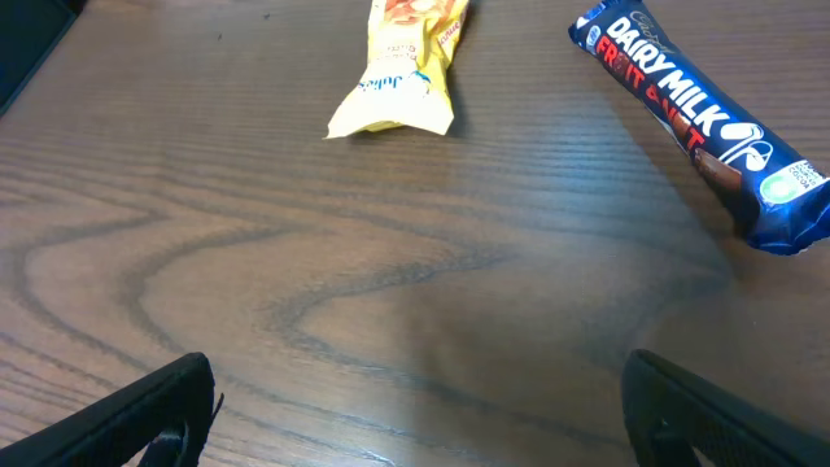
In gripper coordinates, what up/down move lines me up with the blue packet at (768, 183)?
Up: 2.6 cm
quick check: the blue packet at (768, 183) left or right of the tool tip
Right
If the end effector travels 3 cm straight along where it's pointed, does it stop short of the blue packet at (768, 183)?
Yes
